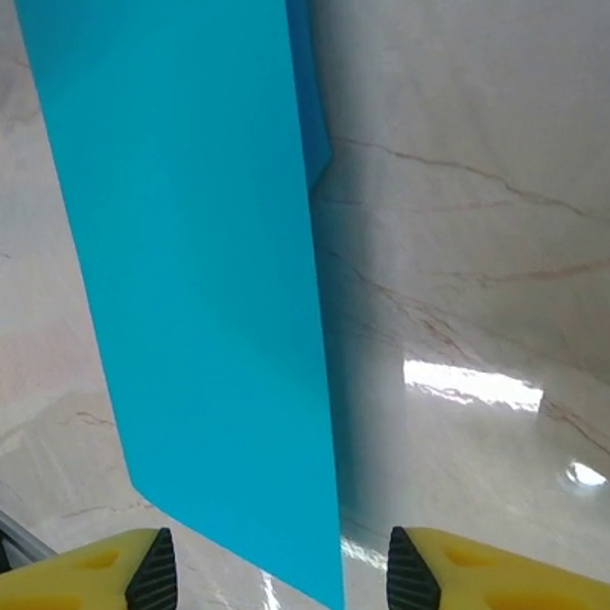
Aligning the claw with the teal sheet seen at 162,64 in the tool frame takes 1.0 in left and 2.7 in up.
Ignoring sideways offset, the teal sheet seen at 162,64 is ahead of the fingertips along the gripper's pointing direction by 2.9 in.
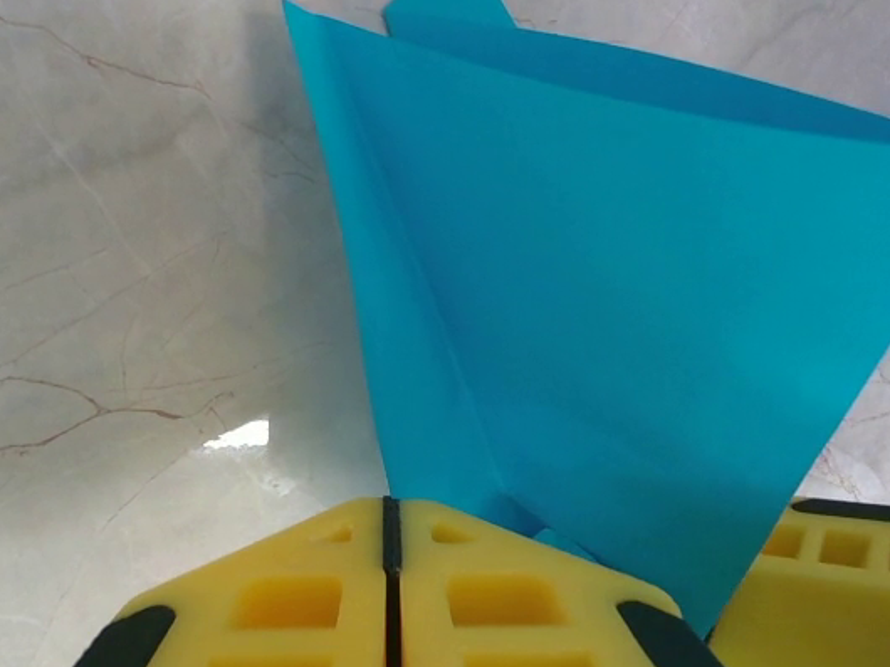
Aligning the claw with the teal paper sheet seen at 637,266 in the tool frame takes 1.3 in right and 1.4 in up.
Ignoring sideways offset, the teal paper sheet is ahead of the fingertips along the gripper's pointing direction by 0.6 in.
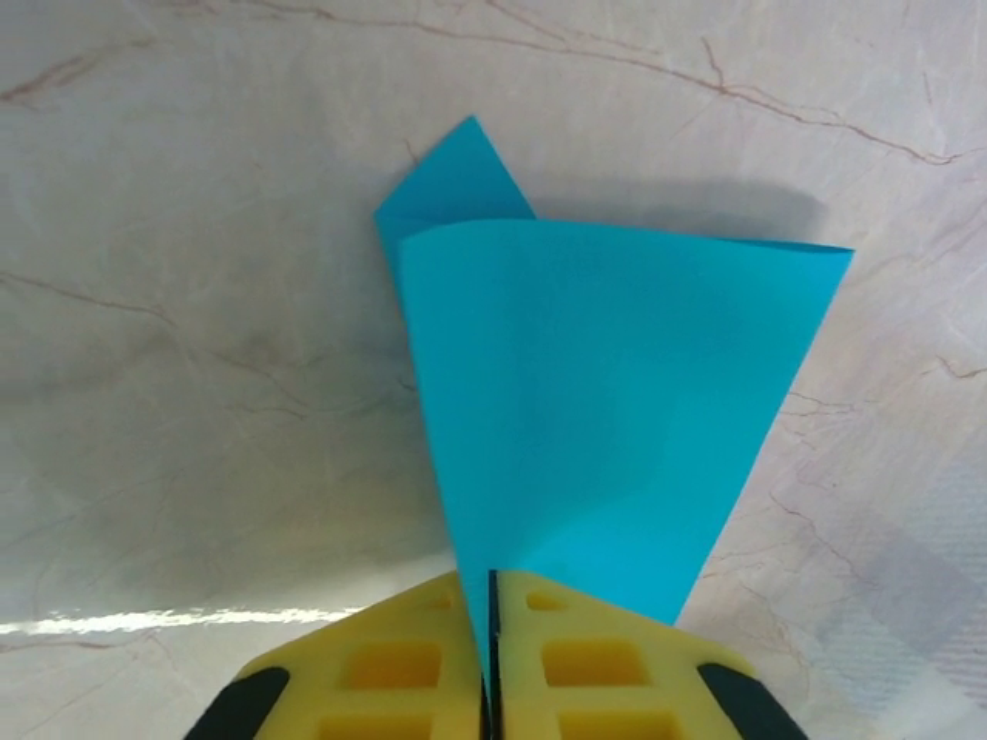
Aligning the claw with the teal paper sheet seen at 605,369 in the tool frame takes 0.7 in right and 1.2 in up.
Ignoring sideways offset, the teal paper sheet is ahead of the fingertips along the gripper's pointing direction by 0.7 in.
